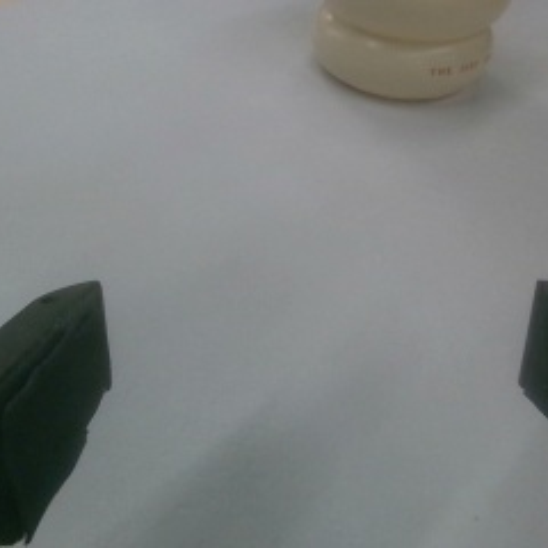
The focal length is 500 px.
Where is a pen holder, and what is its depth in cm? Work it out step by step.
Location: (407, 55)
Edge pixels: (316, 50), (489, 50)
Size in pixels = 489 - 316 = 173 px
Physical size ≈ 9.3 cm
Depth = focal length * physical size / size in pixels = 500 * 9.3 / 173 = 26.9 cm
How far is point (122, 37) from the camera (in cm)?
31.7
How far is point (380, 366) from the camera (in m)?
0.162
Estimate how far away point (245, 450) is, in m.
0.141
